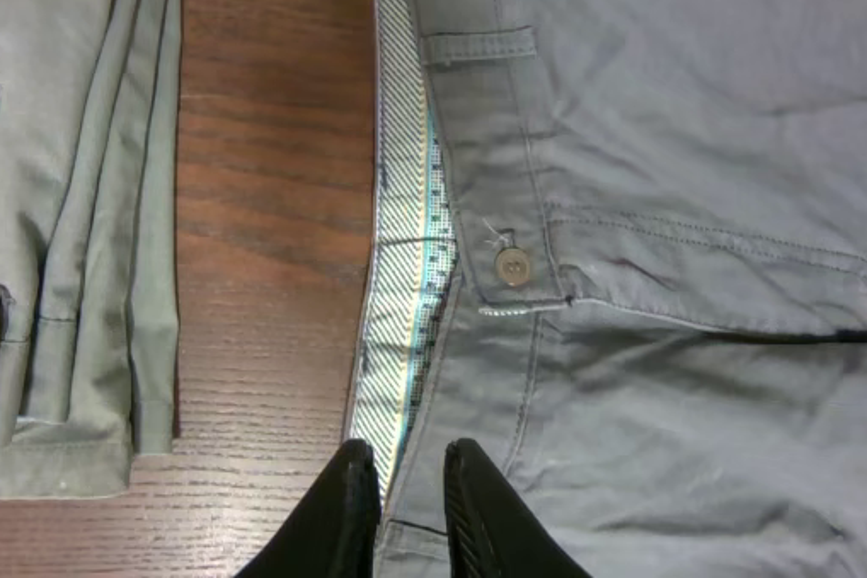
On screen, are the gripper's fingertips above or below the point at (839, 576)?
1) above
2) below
1
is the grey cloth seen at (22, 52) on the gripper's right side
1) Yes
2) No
2
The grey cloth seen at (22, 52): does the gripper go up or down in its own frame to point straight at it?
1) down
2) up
2
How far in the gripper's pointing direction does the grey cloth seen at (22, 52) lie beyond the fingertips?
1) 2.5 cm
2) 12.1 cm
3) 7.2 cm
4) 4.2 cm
2
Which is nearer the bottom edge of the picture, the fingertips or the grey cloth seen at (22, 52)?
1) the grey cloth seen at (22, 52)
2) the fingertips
2
